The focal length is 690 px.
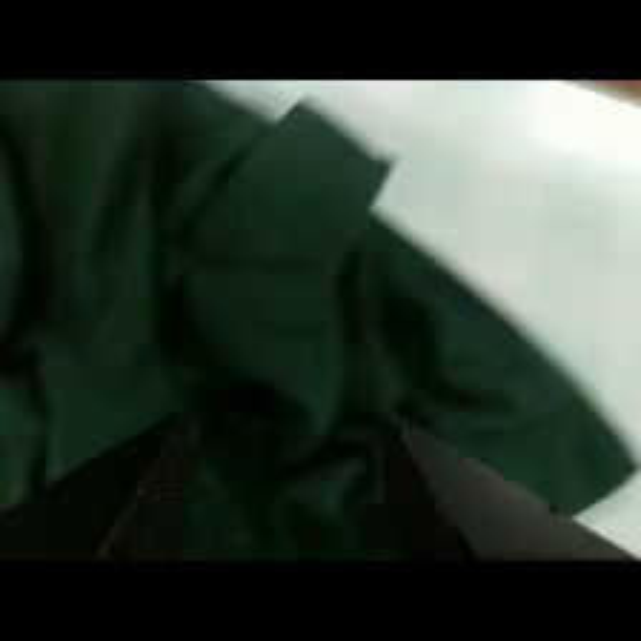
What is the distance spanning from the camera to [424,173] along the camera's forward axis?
331 mm

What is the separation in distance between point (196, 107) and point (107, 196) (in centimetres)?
5.8

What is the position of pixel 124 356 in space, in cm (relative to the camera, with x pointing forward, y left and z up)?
(29.7, 7.5, -1.1)

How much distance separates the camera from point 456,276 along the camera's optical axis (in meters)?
0.324

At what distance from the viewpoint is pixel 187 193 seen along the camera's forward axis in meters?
0.309

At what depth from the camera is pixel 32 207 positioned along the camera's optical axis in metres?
0.302

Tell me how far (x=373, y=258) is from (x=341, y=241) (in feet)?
0.053

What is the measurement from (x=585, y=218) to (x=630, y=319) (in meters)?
0.055

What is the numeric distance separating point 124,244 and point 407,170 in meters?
0.137

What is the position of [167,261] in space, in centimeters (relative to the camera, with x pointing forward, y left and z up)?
(30.4, 5.8, 3.1)

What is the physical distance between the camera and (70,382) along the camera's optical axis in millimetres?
293

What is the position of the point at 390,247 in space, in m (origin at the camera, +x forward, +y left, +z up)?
(0.314, -0.042, 0.038)

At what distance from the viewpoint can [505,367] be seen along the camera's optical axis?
0.314m

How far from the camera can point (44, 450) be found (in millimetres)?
287

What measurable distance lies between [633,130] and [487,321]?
0.139 m

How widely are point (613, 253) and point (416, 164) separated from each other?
0.361 feet

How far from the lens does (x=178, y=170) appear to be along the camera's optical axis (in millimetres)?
310

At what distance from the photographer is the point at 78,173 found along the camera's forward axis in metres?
0.302
